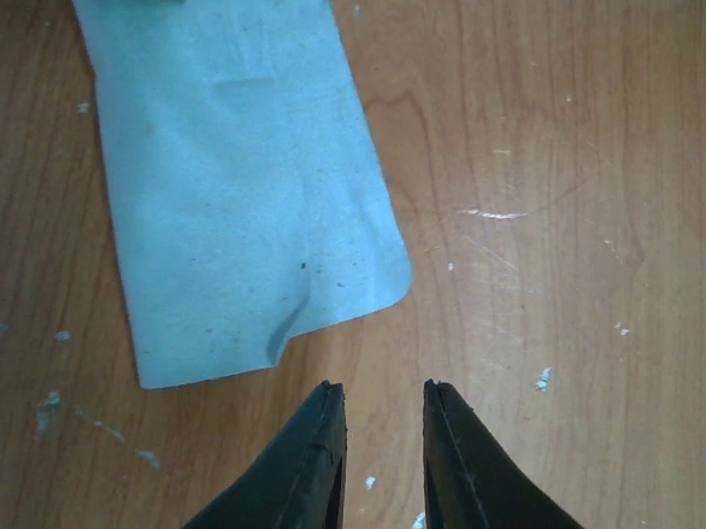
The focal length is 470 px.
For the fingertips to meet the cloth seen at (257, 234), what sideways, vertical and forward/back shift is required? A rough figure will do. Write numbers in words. Four centimetres to the left, then two centimetres up, then five centimetres forward
